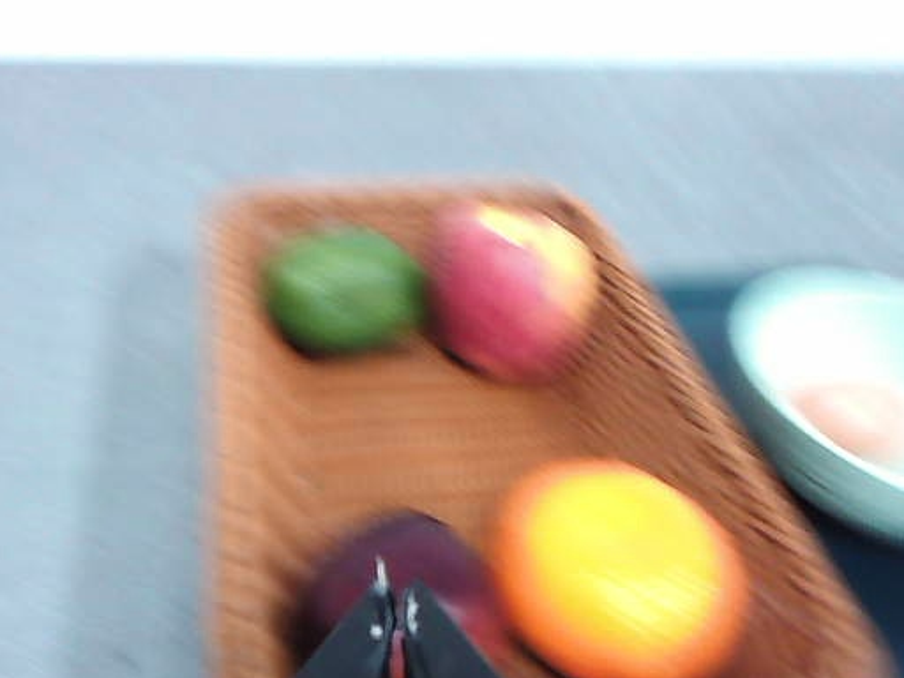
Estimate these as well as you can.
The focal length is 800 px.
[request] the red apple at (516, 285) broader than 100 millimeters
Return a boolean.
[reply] false
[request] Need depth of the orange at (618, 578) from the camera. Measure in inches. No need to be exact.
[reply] Maybe 10 inches.
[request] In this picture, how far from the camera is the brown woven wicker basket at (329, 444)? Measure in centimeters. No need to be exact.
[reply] About 36 centimeters.
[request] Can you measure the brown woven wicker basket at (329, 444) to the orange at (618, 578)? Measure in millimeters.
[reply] 155 millimeters
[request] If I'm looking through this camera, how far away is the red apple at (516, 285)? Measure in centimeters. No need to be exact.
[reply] Roughly 35 centimeters from the viewpoint.
